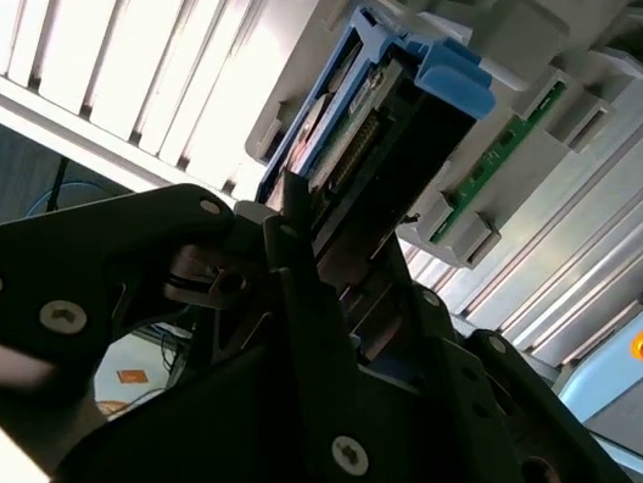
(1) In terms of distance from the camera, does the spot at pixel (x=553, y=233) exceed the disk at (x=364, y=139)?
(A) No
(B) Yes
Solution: B
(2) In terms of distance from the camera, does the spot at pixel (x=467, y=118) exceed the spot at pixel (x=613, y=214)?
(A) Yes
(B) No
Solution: B
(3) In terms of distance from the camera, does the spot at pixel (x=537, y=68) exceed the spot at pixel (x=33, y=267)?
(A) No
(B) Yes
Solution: B
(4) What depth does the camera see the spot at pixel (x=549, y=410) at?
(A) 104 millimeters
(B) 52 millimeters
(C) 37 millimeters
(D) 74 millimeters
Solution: A
